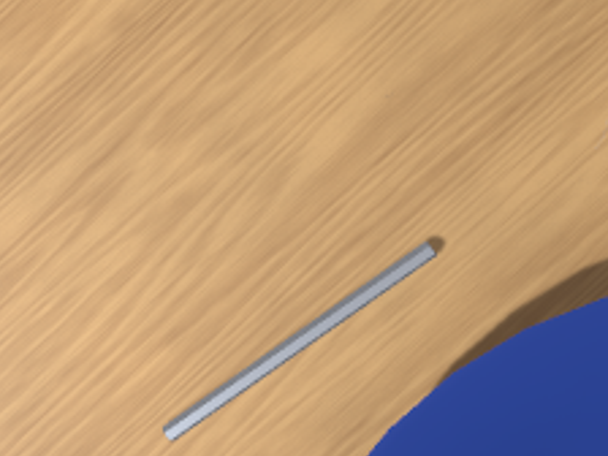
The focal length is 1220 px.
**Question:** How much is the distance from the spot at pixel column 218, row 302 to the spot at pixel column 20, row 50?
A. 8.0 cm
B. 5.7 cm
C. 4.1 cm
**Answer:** A

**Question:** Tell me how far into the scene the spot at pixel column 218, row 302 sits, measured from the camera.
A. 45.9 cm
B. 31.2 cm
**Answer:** B

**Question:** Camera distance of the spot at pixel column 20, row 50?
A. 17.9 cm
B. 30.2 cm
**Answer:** B

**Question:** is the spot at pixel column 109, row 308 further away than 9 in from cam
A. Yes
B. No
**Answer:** A

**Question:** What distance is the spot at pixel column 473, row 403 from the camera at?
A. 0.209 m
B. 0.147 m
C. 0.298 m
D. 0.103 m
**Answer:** C

